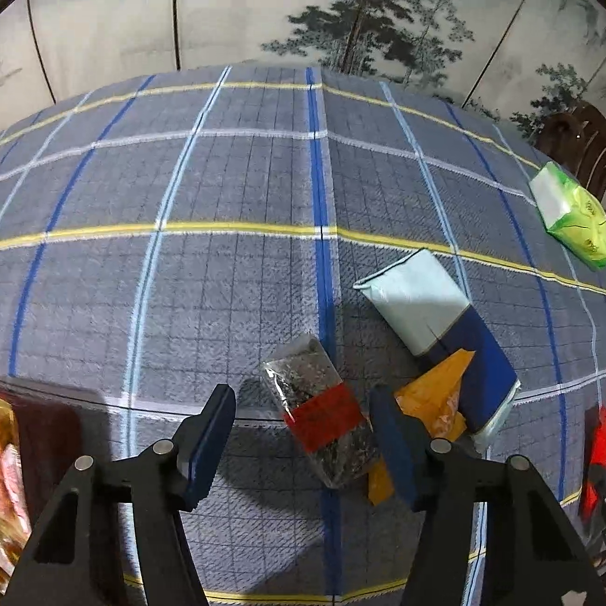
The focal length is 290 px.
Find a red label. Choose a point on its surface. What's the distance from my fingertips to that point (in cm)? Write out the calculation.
Where the fingertips would meet: at (303, 392), depth: about 13.1 cm
Red label: at (320, 415), depth: about 10.1 cm
Ahead = object depth - fingertip depth = 10.1 - 13.1 = -3.0 cm
Right of the fingertips: about 0.6 cm
Down from the fingertips: about 0.1 cm
Straight-line distance = sqrt(ahead^2 + right^2 + down^2) = sqrt((-3.0)^2 + 0.6^2 + 0.1^2) = 3.1 cm
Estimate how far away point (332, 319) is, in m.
0.156
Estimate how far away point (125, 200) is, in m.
0.165
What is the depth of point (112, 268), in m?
0.147
